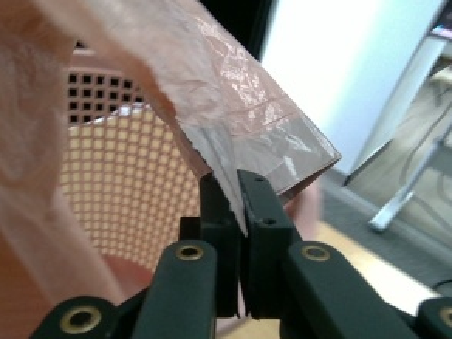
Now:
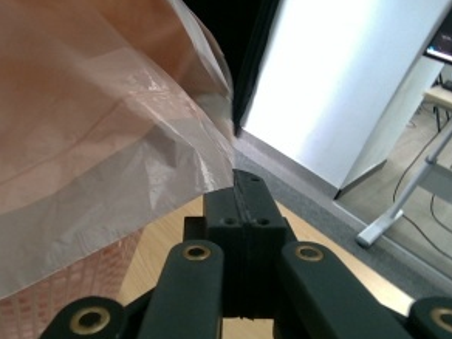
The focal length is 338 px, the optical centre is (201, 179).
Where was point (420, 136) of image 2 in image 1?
[420, 112]
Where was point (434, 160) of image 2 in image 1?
[443, 141]
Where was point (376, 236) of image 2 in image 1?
[389, 220]
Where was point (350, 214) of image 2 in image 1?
[361, 199]
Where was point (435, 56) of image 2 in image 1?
[442, 36]
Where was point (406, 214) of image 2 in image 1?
[417, 195]
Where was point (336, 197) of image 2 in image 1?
[345, 183]
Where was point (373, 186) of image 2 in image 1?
[380, 168]
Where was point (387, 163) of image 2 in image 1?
[392, 143]
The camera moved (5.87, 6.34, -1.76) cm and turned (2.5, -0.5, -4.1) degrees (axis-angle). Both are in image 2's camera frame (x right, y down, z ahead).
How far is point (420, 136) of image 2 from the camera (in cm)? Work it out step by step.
In image 1: (420, 112)
Lens distortion: small
Without the rotation = (420, 112) rotated by (-2.5, 0.5, 4.1) degrees = (426, 143)
Parallax in y = 143 − 136 = 7 px, too small to triangulate
Estimated depth ≈ 318.9 cm
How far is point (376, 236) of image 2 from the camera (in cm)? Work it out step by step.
In image 1: (389, 220)
Lens distortion: small
Without the rotation = (389, 220) rotated by (-2.5, 0.5, 4.1) degrees = (390, 249)
Parallax in x = 390 − 376 = 14 px
Pixels from centre = 390 − 201 = 189 px
Depth = (focal length × move right − pixels from centre × move ahead) ÷ parallax = (338 × 5.87 − 189 × (-1.76)) ÷ 14 = (1984.06 − (-332.64)) ÷ 14 = 2316.7 ÷ 14 = 165.5 cm
